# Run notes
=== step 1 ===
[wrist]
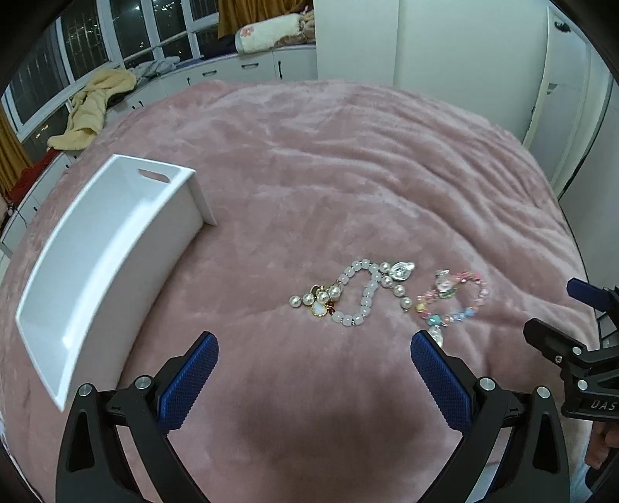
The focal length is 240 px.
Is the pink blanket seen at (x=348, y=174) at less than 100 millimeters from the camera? no
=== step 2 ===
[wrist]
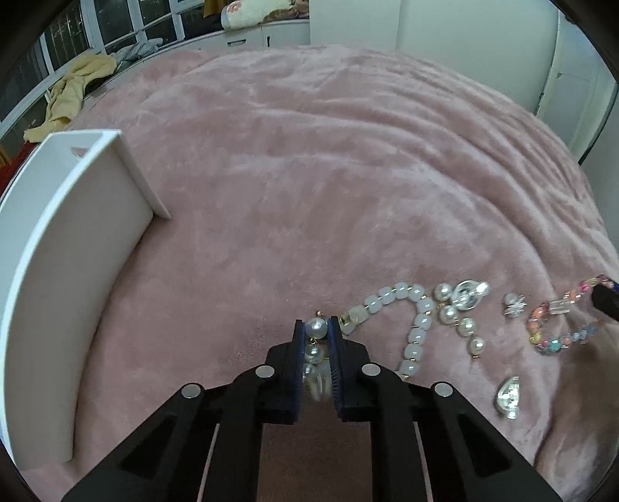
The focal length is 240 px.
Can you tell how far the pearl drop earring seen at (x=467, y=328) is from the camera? roughly 122 millimeters
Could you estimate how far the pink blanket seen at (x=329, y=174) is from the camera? roughly 178 millimeters
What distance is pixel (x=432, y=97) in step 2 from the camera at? roughly 235 millimeters
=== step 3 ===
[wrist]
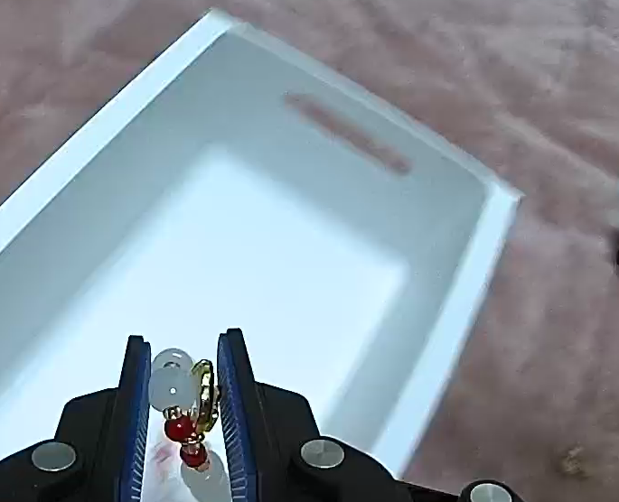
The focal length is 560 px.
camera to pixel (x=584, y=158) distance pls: roughly 426 millimeters
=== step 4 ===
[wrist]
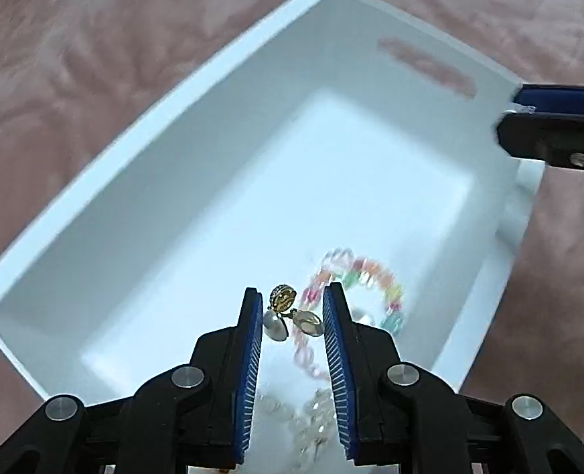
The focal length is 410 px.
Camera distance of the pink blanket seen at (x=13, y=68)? roughly 370 millimeters
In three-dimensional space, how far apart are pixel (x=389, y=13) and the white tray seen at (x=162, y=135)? roughly 169 millimeters
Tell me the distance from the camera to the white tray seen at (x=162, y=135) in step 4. roughly 184 millimeters
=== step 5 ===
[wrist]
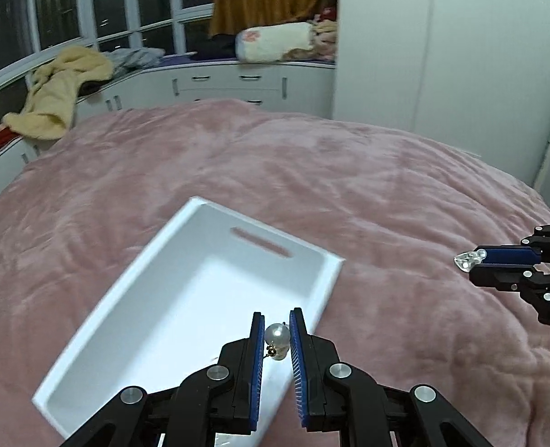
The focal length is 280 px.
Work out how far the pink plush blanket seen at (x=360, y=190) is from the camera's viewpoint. roughly 521 millimeters
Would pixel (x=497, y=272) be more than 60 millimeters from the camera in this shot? yes
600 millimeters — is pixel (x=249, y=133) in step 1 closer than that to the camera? yes
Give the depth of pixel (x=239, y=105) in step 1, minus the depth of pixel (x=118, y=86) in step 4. 159 millimeters
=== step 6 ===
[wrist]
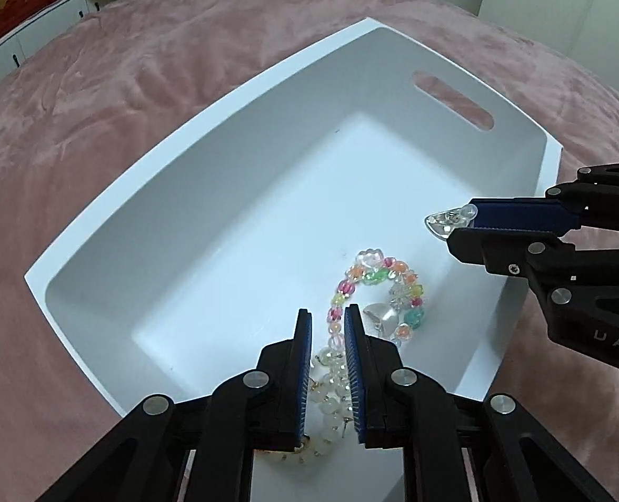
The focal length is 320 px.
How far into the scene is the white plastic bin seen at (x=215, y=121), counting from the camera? roughly 145 millimeters
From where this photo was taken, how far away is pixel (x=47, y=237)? roughly 210 millimeters
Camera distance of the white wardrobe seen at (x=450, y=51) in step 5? roughly 868 millimeters
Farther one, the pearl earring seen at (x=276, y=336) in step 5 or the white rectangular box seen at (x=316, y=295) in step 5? the white rectangular box
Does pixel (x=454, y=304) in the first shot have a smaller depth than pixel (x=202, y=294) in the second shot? no
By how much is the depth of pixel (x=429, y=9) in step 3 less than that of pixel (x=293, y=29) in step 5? 784 millimeters
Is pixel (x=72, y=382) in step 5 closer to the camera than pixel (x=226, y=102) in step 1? yes
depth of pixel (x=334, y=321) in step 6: roughly 210 millimeters
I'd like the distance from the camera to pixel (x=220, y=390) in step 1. roughly 190 millimeters
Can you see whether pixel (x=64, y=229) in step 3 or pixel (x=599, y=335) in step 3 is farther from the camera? pixel (x=599, y=335) in step 3
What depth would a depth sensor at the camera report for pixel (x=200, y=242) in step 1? roughly 280 millimeters
